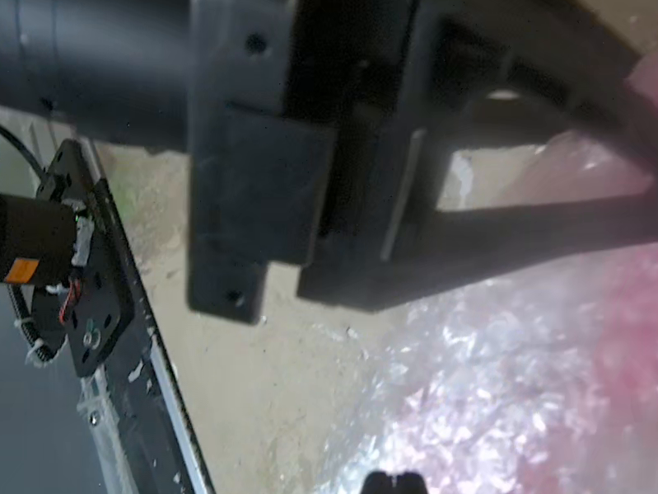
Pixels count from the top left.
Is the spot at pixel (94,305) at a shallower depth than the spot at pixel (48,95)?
No.

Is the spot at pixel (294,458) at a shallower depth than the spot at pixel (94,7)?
No.

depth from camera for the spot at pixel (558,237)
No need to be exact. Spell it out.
Eleven centimetres.

